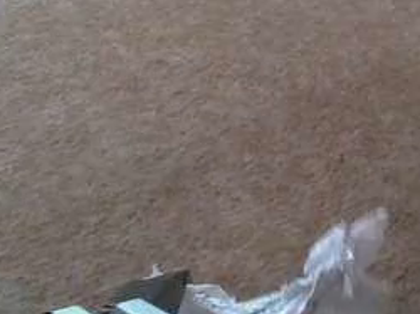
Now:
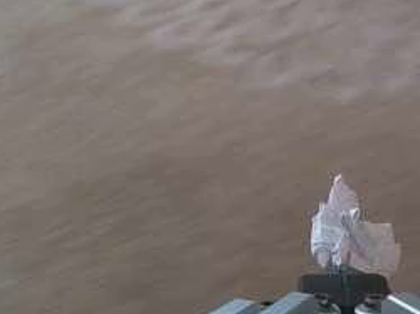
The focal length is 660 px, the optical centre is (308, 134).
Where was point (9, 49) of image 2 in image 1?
out of view
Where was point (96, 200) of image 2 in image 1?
[325, 114]
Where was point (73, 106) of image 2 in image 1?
[273, 7]
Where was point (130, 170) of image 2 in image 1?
[354, 78]
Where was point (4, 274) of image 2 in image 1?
[244, 202]
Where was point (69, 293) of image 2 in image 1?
[322, 224]
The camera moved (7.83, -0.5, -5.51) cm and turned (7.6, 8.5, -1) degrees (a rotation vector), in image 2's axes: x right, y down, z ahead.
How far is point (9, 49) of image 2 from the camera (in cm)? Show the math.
In image 1: out of view, so can't triangulate
Depth ≈ 46.2 cm
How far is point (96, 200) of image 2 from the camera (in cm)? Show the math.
In image 1: (325, 114)
Lens distortion: small
Without the rotation = (325, 114) rotated by (-7.6, -8.5, 1) degrees = (226, 202)
Parallax in x = 226 - 96 = 130 px
Pixels from centre = 226 - 308 = -82 px
Depth = (focal length × move right - pixels from centre × move ahead) / parallax = (660 × 7.83 - (-82) × (-5.51)) / 130 = (5167.8 - 451.82) / 130 = 4715.98 / 130 = 36.3 cm
